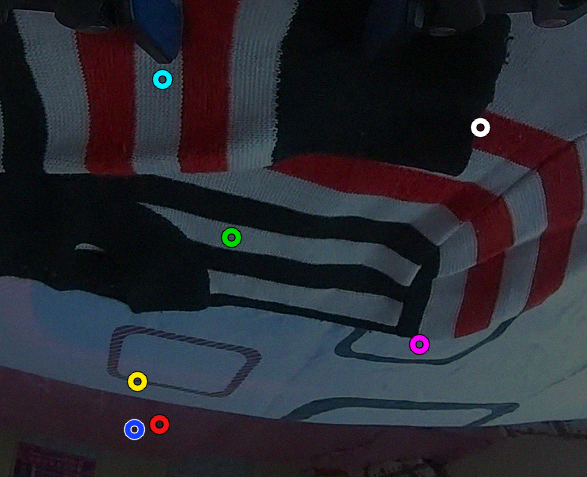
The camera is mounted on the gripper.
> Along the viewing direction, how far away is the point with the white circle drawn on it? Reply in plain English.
I'd say 17.5 cm.
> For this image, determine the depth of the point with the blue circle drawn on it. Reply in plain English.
It's about 137.7 cm away.
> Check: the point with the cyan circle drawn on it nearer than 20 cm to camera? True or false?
True.
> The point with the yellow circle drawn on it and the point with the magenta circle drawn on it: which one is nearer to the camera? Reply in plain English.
The point with the magenta circle drawn on it, it seems.
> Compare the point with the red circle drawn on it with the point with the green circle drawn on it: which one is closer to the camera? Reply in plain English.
The point with the green circle drawn on it is nearer the lens.
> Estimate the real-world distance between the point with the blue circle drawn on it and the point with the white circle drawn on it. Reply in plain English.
Somewhere around 145.3 cm.
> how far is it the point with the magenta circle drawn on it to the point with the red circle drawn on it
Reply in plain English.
Around 117.3 cm, point to point.
